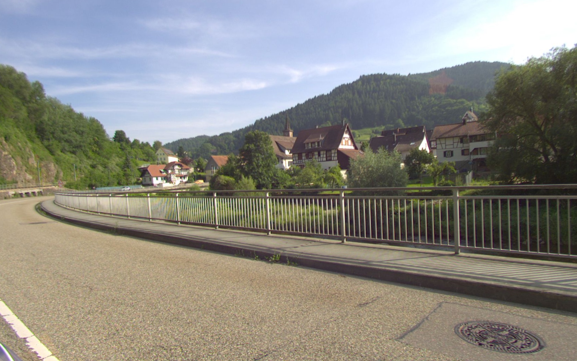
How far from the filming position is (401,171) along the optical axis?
37.8m

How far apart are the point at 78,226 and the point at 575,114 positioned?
4007 centimetres

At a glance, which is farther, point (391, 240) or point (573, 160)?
point (573, 160)

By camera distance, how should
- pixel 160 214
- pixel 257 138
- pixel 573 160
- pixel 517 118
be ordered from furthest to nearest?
pixel 257 138
pixel 517 118
pixel 573 160
pixel 160 214

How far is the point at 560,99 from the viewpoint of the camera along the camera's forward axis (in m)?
31.7

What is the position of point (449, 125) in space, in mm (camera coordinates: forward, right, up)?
(76215, 35045, 11649)

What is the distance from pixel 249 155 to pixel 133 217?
177 ft

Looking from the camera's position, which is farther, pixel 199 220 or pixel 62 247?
pixel 199 220

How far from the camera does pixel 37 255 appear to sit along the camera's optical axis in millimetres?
8433

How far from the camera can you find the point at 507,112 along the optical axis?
36545mm

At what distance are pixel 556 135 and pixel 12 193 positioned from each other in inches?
3642

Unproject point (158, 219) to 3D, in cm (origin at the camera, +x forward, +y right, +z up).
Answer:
(1362, -509, -148)

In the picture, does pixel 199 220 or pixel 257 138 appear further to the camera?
pixel 257 138

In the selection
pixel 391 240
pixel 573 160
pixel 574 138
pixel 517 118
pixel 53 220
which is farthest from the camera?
pixel 517 118

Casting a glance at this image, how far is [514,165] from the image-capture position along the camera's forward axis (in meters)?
37.7

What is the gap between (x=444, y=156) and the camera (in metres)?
73.3

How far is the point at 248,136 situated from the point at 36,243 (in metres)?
57.7

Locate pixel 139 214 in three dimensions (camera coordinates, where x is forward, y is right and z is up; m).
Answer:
(15.02, -6.45, -1.44)

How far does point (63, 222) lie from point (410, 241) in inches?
733

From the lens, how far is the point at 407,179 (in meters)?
40.0

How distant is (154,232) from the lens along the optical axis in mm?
11006

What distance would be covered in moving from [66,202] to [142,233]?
21.7m

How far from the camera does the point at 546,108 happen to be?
31453 millimetres
